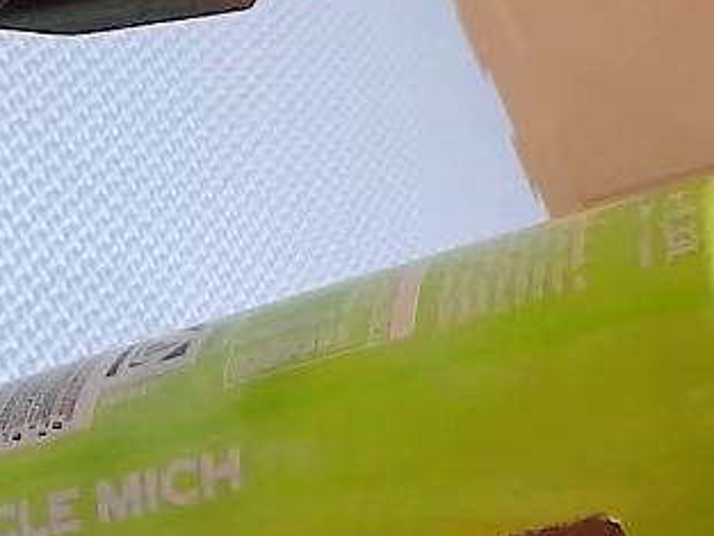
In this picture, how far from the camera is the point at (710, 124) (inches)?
102.8 in from the camera.
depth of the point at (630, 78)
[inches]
103.8 in, roughly.
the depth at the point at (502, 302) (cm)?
Around 17.9 cm.
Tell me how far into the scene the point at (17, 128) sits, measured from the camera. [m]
0.298 m, roughly.
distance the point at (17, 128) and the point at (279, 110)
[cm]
About 13.5 cm apart.
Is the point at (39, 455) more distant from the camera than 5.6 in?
yes
